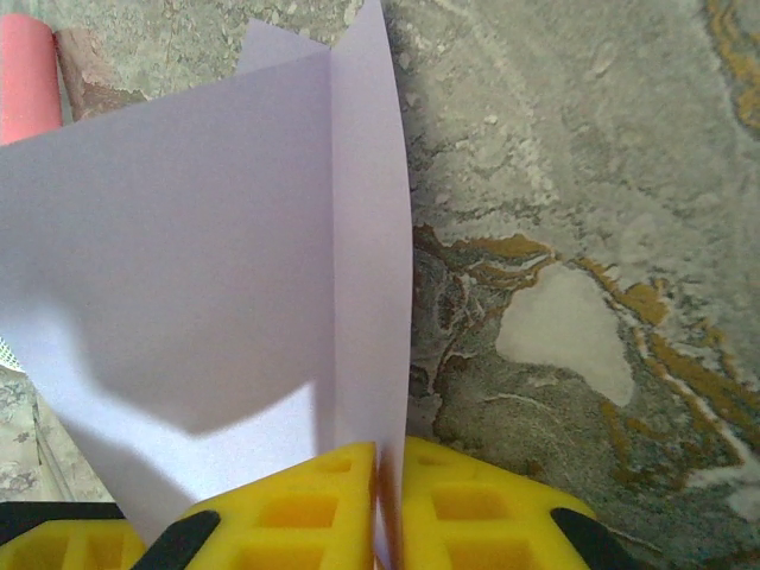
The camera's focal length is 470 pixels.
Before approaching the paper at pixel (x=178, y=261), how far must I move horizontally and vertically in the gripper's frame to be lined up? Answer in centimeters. left 4.9 centimeters / up 3.1 centimeters
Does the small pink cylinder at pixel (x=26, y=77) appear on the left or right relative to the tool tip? left
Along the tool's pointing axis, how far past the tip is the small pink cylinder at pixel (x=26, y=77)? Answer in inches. 7.2 inches
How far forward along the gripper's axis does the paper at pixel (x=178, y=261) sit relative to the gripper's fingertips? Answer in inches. 1.2 inches
